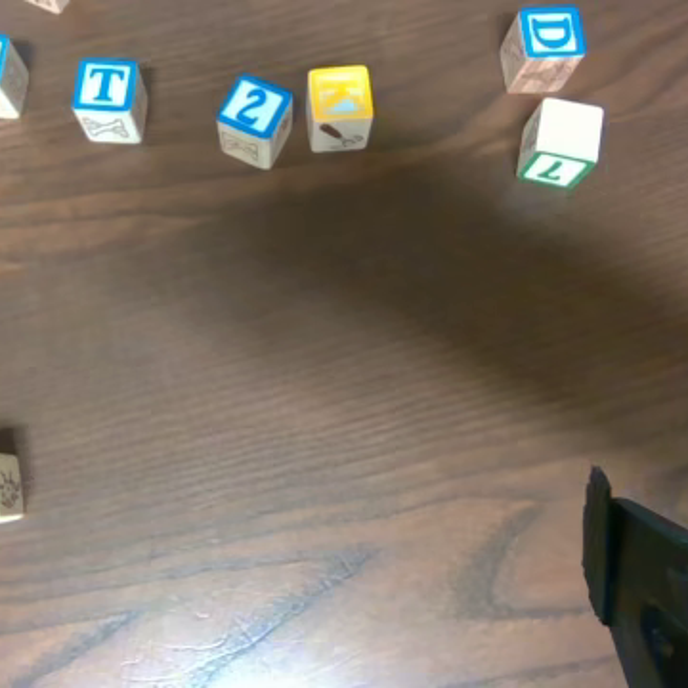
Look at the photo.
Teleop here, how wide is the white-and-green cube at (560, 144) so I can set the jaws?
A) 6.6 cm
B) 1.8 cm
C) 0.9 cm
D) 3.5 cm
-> D)
